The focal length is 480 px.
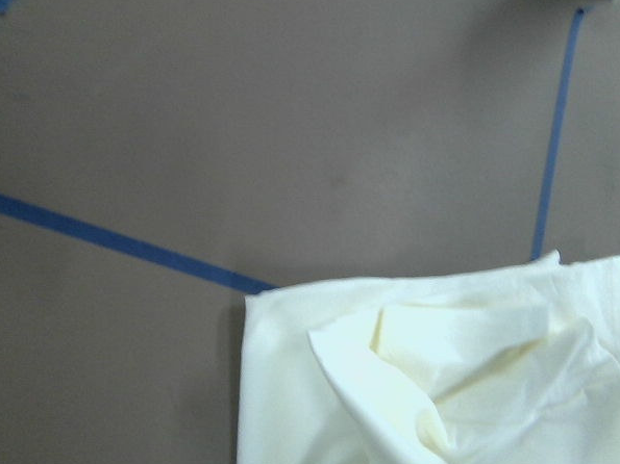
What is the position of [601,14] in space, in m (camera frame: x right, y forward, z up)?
(0.277, 0.458, 0.207)

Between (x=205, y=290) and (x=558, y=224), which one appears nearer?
(x=205, y=290)

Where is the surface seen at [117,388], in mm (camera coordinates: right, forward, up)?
(-102, 256, -83)

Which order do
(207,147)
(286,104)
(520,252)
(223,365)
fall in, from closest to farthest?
(223,365) → (207,147) → (286,104) → (520,252)

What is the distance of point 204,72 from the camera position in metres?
0.30

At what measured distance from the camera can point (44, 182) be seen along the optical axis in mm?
261

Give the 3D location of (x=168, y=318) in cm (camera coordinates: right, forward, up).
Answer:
(-7.9, 27.1, -4.9)

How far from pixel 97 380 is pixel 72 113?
0.482ft

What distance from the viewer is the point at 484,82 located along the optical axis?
388 mm

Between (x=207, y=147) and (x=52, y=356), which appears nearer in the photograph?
(x=52, y=356)

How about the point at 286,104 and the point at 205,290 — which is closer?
the point at 205,290

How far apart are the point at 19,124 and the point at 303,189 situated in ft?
0.54

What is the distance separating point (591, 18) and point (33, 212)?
1.611ft

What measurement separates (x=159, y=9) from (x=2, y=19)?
8.6cm

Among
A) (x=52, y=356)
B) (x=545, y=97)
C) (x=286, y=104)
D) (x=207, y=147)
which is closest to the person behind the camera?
(x=52, y=356)

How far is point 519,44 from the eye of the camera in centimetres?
41.1

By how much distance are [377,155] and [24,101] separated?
0.22 m

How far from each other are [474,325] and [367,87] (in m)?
0.18

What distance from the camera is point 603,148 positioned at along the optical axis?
0.43 metres

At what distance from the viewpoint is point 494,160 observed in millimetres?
378

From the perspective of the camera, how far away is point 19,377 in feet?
0.79

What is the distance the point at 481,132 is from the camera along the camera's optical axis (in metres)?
0.38

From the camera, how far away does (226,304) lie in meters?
0.28
